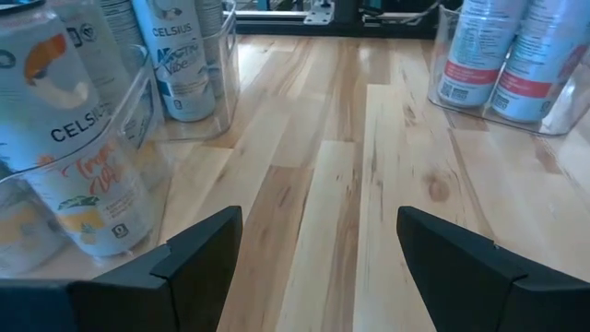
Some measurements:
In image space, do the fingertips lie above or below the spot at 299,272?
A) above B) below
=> A)
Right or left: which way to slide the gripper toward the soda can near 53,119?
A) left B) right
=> A)
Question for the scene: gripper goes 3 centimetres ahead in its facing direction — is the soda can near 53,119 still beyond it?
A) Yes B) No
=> A)
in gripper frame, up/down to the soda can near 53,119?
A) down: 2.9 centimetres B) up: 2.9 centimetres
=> B)
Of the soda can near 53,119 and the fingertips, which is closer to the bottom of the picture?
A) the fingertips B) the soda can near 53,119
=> A)
